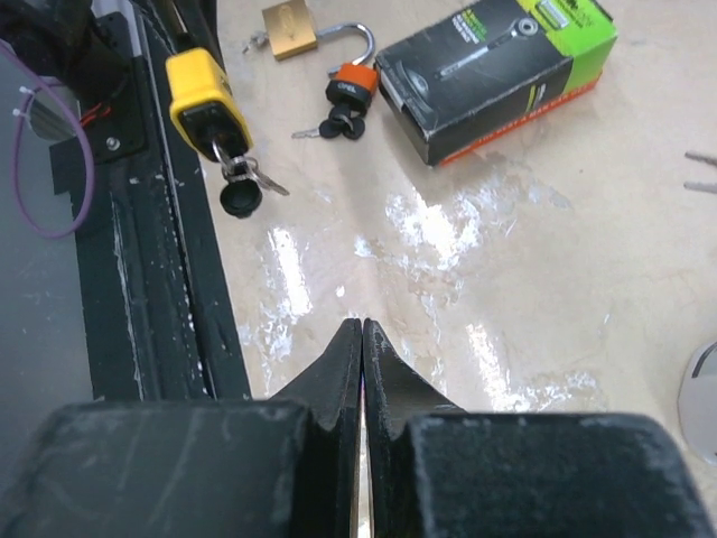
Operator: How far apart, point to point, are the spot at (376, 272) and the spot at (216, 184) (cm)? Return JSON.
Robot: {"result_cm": 20.0}
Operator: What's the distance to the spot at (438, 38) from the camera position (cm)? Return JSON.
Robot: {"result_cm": 38.1}
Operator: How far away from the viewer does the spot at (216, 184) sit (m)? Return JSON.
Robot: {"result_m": 0.467}
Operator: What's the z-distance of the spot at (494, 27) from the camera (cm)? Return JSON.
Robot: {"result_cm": 37.6}
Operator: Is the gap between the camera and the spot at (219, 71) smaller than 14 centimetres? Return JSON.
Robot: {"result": false}
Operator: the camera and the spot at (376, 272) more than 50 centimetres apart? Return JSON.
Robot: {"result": false}
